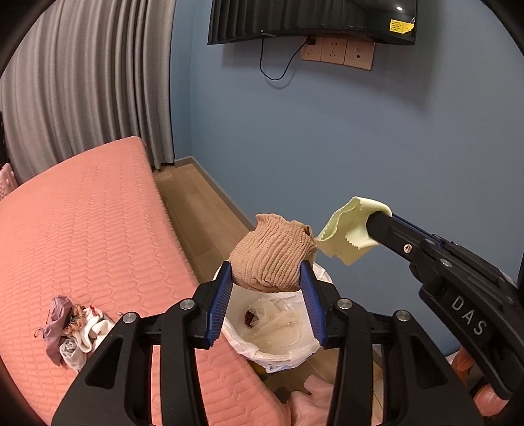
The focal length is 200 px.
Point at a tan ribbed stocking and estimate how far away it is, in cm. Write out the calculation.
Position in the image: (268, 256)
Edges: (261, 291), (284, 219)
Span in pixels = √((284 - 261)² + (291 - 219)²) = 76 px
Actual span ≈ 4.6 cm
Depth = focal length · actual span / span in pixels = 200 · 4.6 / 76 = 12.1 cm
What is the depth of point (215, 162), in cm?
128.7
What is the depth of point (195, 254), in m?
1.001
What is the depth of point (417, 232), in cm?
8.8
